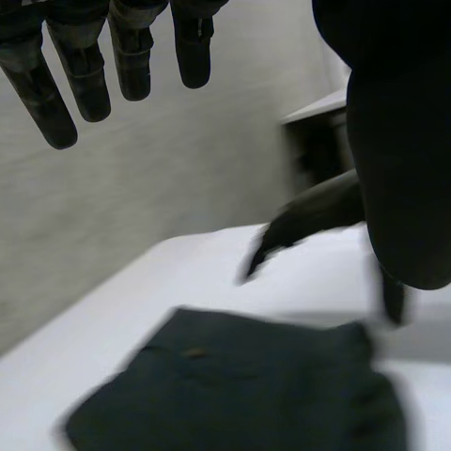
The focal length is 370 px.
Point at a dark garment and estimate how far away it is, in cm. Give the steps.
Pixel: (220, 381)
Opposite edges: (113, 380), (387, 380)
Apparent size = 387 − 113 = 274 px
Actual size ≈ 28.4 cm
Distance = focal length × actual size / apparent size = 370 × 28.4 / 274 = 38.4 cm
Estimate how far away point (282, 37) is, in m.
1.806
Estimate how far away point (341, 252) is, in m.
0.569
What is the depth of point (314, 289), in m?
0.492
